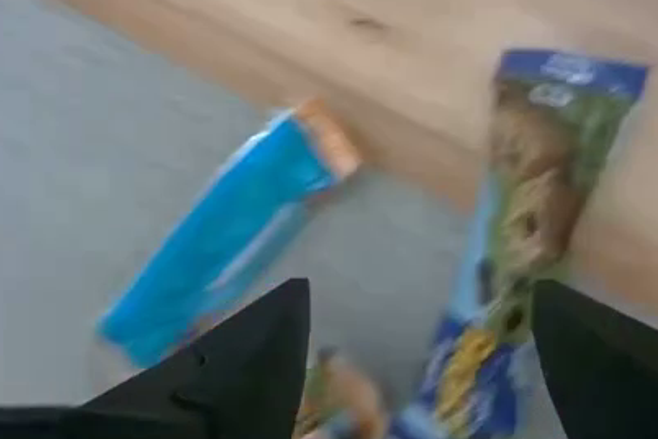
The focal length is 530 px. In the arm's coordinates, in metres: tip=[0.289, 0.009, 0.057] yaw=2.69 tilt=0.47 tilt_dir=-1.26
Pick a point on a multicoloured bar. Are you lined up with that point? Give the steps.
Multicoloured bar: pixel (526, 264)
Spot straight below the gripper: (471, 260)
Error right in the picture ≈ 0.017 m
Error up in the picture ≈ 0.001 m
Picture right, in the arm's axes = (cos(yaw), sin(yaw)) = (cos(2.69), sin(2.69)) = (-0.900, 0.436)
Picture up, in the arm's axes = (-sin(yaw), cos(yaw)) = (-0.436, -0.900)
Move = error right · picture right + error up · picture up = 0.017 · (-0.900, 0.436) + 0.001 · (-0.436, -0.900) = (-0.016, 0.007) m
Target = tip + move = (0.289, 0.009) + (-0.016, 0.007) = (0.273, 0.016) m
Length of the move = √((-0.016)² + 0.007²) = 0.017 m
Lined up (within 0.02 m)? 0.017 < 0.02, so yes
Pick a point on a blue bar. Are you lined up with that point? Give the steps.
Blue bar: pixel (226, 235)
Spot straight below the gripper: (471, 260)
Error right in the picture ≈ -0.086 m
Error up in the picture ≈ 0.006 m
Picture right, in the arm's axes = (cos(yaw), sin(yaw)) = (cos(2.69), sin(2.69)) = (-0.900, 0.436)
Picture up, in the arm's axes = (-sin(yaw), cos(yaw)) = (-0.436, -0.900)
Move = error right · picture right + error up · picture up = -0.086 · (-0.900, 0.436) + 0.006 · (-0.436, -0.900) = (0.075, -0.043) m
Target = tip + move = (0.289, 0.009) + (0.075, -0.043) = (0.364, -0.034) m
Length of the move = √(0.075² + (-0.043)²) = 0.086 m
Lined up (within 0.02 m)? 0.086 ≥ 0.02, so no
